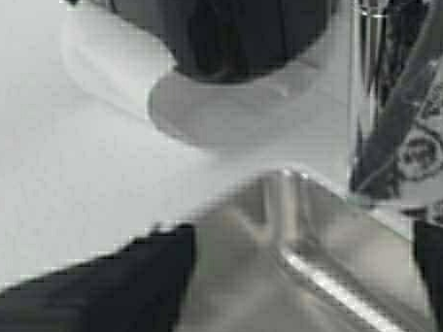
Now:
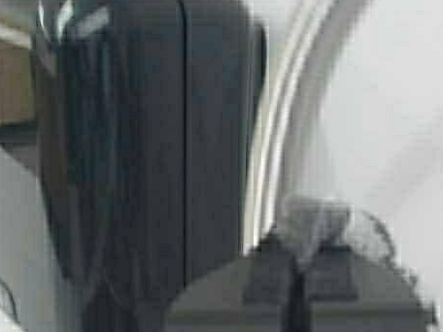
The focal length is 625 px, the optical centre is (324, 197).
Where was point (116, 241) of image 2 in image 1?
out of view
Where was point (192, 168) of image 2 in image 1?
out of view
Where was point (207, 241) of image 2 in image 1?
out of view
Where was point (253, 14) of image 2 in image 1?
out of view
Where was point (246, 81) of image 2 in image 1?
out of view
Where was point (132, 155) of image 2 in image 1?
out of view
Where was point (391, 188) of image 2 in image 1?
out of view
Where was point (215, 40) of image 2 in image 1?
out of view
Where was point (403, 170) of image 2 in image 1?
out of view
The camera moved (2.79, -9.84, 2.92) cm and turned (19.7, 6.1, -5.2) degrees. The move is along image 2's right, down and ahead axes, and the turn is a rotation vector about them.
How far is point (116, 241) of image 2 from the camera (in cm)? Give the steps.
Match in image 1: out of view, so can't triangulate
Depth by eye ≈ 39.6 cm
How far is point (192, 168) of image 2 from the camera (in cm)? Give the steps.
Match in image 1: out of view, so can't triangulate
Depth by eye ≈ 43.9 cm
